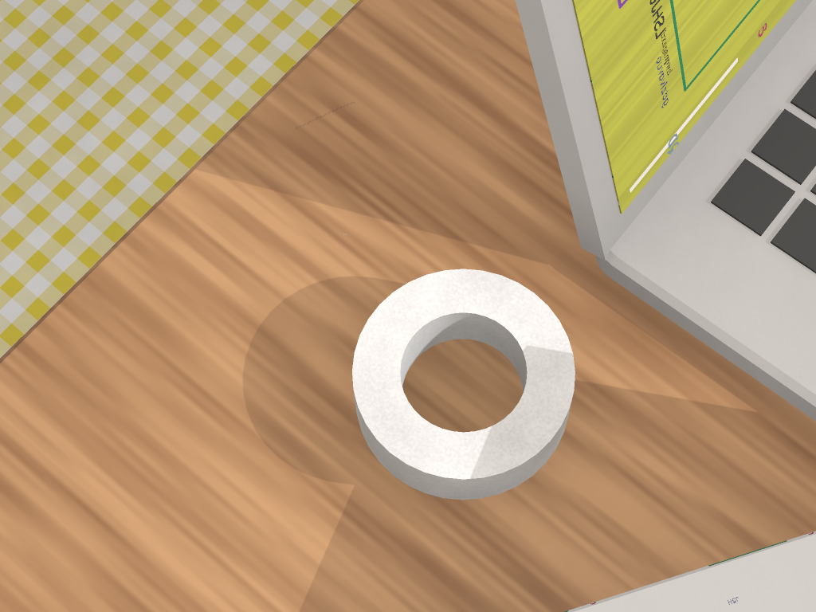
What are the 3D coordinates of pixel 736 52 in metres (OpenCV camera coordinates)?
(0.087, -0.067, 0.465)

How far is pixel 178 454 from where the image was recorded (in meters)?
0.456

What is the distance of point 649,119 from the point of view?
1.453ft

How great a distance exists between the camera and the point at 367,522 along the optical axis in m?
0.448

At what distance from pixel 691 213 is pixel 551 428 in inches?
2.89

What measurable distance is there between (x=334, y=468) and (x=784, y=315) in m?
0.123

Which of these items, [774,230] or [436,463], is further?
[774,230]

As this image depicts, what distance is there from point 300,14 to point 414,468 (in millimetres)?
828

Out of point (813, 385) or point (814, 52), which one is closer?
point (813, 385)

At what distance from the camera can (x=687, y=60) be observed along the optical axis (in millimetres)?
444

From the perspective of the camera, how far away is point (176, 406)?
0.461 m

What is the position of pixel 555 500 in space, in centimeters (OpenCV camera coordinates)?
(3.8, 5.0, 45.0)

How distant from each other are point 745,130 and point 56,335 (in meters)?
0.193

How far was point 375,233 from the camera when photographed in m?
0.478

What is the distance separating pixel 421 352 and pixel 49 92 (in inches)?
31.27

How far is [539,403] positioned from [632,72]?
3.35 inches

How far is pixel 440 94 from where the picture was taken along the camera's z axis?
49.4 cm

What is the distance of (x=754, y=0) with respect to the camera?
0.459 metres

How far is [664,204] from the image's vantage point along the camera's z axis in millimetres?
467

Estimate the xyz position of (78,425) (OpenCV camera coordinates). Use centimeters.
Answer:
(-8.6, 3.1, 45.9)
